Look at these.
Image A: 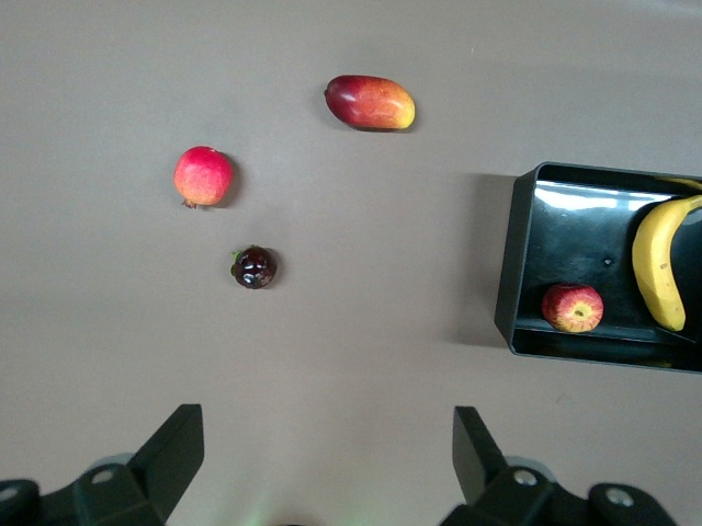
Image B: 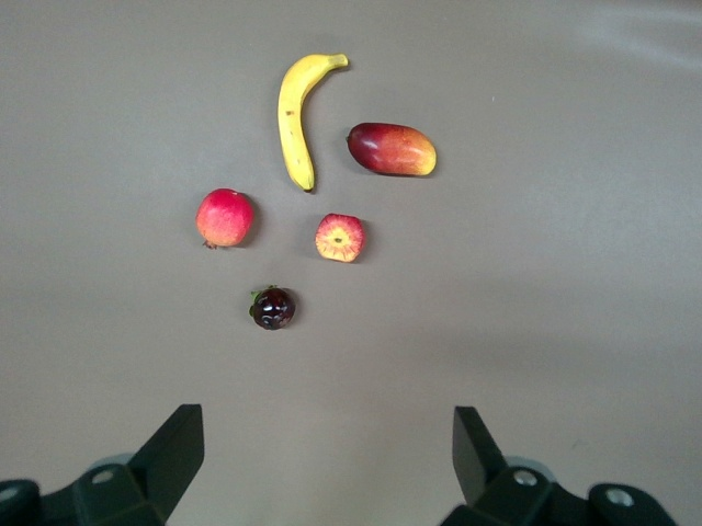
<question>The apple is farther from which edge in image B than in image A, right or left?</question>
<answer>Right</answer>
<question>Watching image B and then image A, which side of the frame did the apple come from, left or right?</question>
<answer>Left</answer>
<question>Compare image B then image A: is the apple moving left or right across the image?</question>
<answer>Right</answer>
